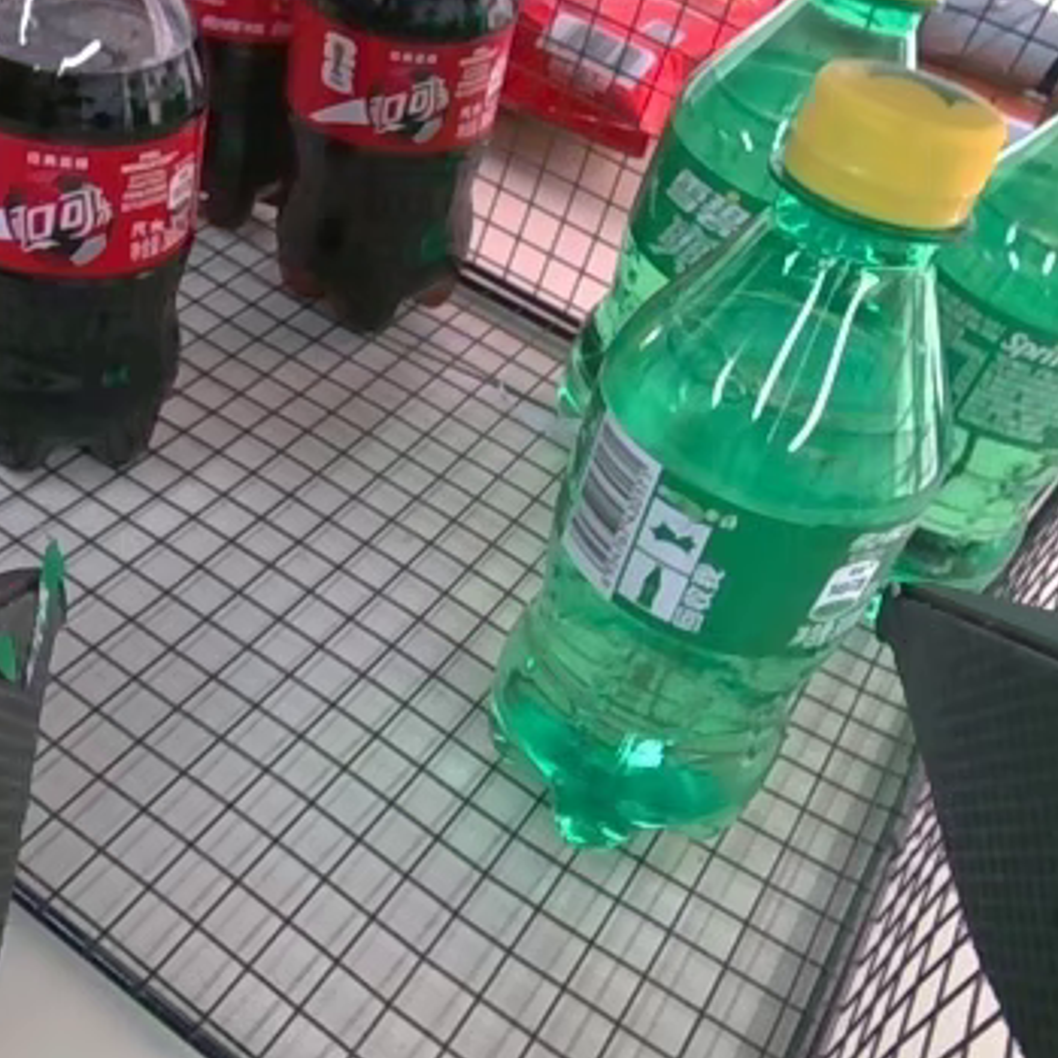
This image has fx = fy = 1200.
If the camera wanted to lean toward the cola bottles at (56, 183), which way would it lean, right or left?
Left.
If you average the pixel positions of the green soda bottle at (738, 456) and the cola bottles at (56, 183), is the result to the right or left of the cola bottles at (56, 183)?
Right.
